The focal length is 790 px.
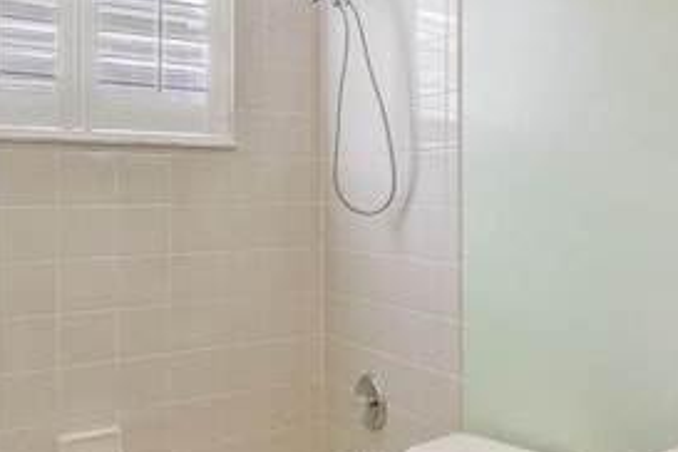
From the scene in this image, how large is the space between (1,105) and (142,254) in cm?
55

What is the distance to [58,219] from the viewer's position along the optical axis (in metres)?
2.35

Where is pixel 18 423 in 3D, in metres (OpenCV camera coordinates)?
(-0.83, 0.52, 2.35)

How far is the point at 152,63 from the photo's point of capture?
7.94 ft

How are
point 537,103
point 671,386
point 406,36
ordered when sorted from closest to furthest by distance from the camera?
point 671,386 → point 537,103 → point 406,36

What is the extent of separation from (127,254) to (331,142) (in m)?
0.70

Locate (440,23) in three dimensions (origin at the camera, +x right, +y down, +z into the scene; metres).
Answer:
(0.27, -0.54, 2.05)

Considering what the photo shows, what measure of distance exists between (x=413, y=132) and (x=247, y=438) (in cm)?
112

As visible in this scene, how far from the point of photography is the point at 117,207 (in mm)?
2413

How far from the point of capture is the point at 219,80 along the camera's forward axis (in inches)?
99.2

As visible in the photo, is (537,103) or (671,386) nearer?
(671,386)

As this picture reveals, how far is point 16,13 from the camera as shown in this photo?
88.5 inches

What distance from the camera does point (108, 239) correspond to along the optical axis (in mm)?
2406

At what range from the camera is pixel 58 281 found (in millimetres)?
2360

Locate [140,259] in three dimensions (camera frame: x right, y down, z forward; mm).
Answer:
(-555, 89, 2448)

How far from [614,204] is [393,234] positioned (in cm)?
88

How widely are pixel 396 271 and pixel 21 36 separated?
46.9 inches

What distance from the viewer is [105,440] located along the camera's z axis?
2.42 m

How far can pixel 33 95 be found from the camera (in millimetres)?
2294

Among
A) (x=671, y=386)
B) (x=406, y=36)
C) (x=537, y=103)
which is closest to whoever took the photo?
(x=671, y=386)

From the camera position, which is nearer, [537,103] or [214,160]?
[537,103]

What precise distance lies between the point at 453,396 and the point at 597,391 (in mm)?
534

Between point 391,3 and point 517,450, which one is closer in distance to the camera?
point 517,450
